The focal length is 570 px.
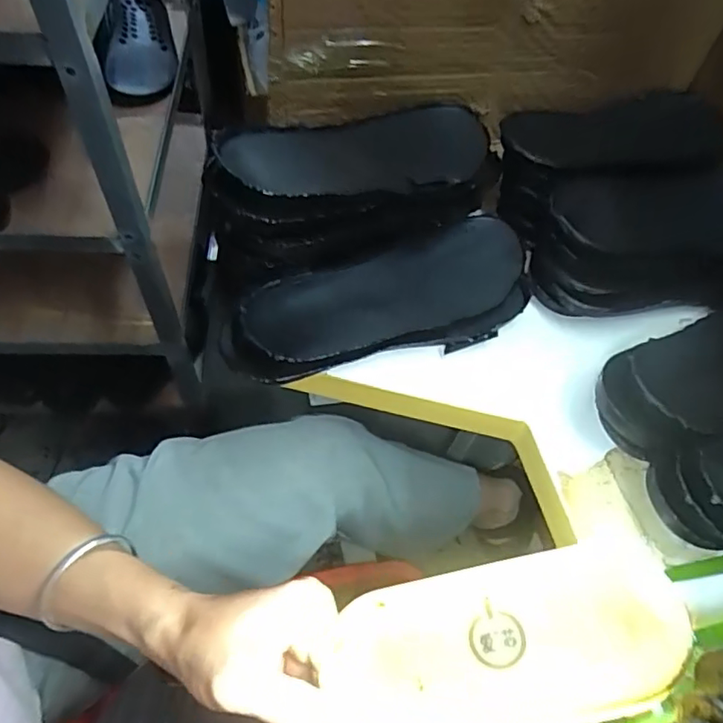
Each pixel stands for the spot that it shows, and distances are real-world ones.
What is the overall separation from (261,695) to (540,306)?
1.334 feet

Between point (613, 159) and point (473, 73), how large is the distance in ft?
0.561

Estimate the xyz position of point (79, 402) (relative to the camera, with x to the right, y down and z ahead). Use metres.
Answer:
(-0.503, 0.074, 1.018)

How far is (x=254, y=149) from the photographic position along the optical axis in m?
0.455

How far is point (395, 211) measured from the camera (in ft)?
1.626

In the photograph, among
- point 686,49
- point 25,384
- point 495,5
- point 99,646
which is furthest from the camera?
point 25,384

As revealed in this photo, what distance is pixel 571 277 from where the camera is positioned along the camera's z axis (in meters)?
0.514

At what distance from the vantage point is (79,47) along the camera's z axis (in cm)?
49.2

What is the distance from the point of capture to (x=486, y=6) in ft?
1.820

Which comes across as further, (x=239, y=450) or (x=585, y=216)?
(x=239, y=450)

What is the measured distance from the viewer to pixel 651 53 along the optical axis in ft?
2.020

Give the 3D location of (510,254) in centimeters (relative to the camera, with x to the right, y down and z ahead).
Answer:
(14.3, -10.2, 54.6)

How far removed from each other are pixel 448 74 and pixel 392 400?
356mm

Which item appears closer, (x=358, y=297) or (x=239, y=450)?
(x=358, y=297)

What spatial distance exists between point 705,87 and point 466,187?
345 mm

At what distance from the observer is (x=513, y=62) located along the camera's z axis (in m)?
0.598

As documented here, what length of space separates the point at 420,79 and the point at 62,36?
1.096ft

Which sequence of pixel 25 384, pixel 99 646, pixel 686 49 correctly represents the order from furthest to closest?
pixel 25 384
pixel 686 49
pixel 99 646

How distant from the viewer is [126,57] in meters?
0.867

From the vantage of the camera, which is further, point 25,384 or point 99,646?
point 25,384

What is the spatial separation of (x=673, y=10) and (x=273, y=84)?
412 mm

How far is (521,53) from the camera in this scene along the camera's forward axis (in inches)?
23.33

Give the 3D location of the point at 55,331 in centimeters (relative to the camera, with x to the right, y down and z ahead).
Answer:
(-48.3, -4.8, 89.9)
